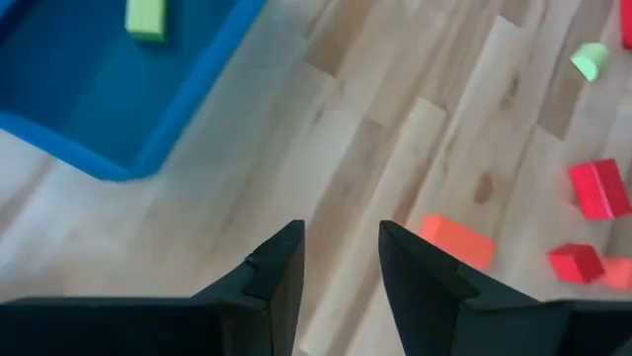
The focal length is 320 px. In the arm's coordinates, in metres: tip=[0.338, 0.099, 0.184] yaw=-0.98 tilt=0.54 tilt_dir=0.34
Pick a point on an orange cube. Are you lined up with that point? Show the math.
Orange cube: at (470, 247)
Where the gripper would land: (299, 237)
Error right in the image ≈ 0.159 m
Error up in the image ≈ -0.012 m
Image right, in the arm's axes = (cos(yaw), sin(yaw)) = (cos(-0.98), sin(-0.98)) = (0.557, -0.830)
Image up, in the arm's axes = (-sin(yaw), cos(yaw)) = (0.830, 0.557)
Move = error right × image right + error up × image up = 0.159 × (0.557, -0.830) + (-0.012) × (0.830, 0.557) = (0.079, -0.139) m
Target = tip + move = (0.338, 0.099) + (0.079, -0.139) = (0.417, -0.040) m
Distance to move = √(0.079² + (-0.139)²) = 0.160 m
Lined up (within 0.02 m)? 0.160 ≥ 0.02, so no
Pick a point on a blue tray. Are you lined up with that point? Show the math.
Blue tray: at (104, 92)
Where the gripper would land: (299, 237)
Error right in the image ≈ -0.181 m
Error up in the image ≈ 0.131 m
Image right, in the arm's axes = (cos(yaw), sin(yaw)) = (cos(-0.98), sin(-0.98)) = (0.557, -0.830)
Image up, in the arm's axes = (-sin(yaw), cos(yaw)) = (0.830, 0.557)
Move = error right × image right + error up × image up = -0.181 × (0.557, -0.830) + 0.131 × (0.830, 0.557) = (0.008, 0.223) m
Target = tip + move = (0.338, 0.099) + (0.008, 0.223) = (0.346, 0.322) m
Distance to move = √(0.008² + 0.223²) = 0.223 m
Lined up (within 0.02 m)? 0.223 ≥ 0.02, so no
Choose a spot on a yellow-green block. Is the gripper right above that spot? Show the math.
Yellow-green block: at (145, 16)
Where the gripper would land: (299, 237)
Error right in the image ≈ -0.143 m
Error up in the image ≈ 0.198 m
Image right, in the arm's axes = (cos(yaw), sin(yaw)) = (cos(-0.98), sin(-0.98)) = (0.557, -0.830)
Image up, in the arm's axes = (-sin(yaw), cos(yaw)) = (0.830, 0.557)
Move = error right × image right + error up × image up = -0.143 × (0.557, -0.830) + 0.198 × (0.830, 0.557) = (0.085, 0.229) m
Target = tip + move = (0.338, 0.099) + (0.085, 0.229) = (0.423, 0.328) m
Distance to move = √(0.085² + 0.229²) = 0.244 m
Lined up (within 0.02 m)? 0.244 ≥ 0.02, so no
